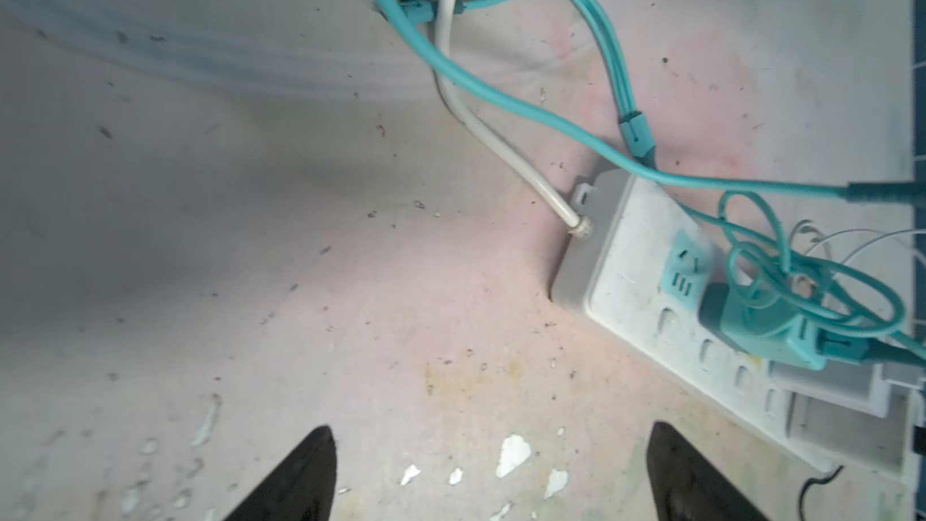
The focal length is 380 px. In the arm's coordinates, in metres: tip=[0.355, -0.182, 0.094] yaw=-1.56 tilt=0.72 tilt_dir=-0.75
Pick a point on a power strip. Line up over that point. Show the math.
Power strip: pixel (634, 277)
Spot straight below the gripper: (397, 347)
Error right in the picture: about 0.109 m
Error up in the picture: about 0.023 m
Picture right, in the arm's axes = (cos(yaw), sin(yaw)) = (cos(-1.56), sin(-1.56)) = (0.011, -1.000)
Picture up, in the arm's axes = (-sin(yaw), cos(yaw)) = (1.000, 0.011)
Move = error right * picture right + error up * picture up = 0.109 * (0.011, -1.000) + 0.023 * (1.000, 0.011) = (0.024, -0.109) m
Goal = tip + move = (0.355, -0.182) + (0.024, -0.109) = (0.379, -0.291) m
Length of the move = sqrt(0.024^2 + (-0.109)^2) = 0.112 m
Lined up before the move (within 0.02 m)? 0.112 >= 0.02, so no
